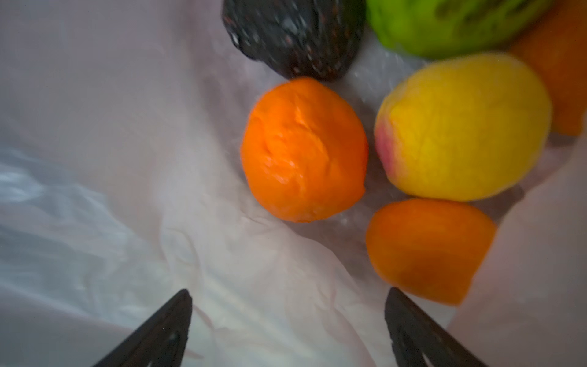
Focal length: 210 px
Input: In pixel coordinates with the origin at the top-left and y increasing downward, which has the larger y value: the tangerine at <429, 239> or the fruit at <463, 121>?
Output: the tangerine
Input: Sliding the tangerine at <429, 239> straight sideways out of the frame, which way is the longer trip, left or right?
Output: left
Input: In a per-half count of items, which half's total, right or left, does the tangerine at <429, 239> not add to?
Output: left
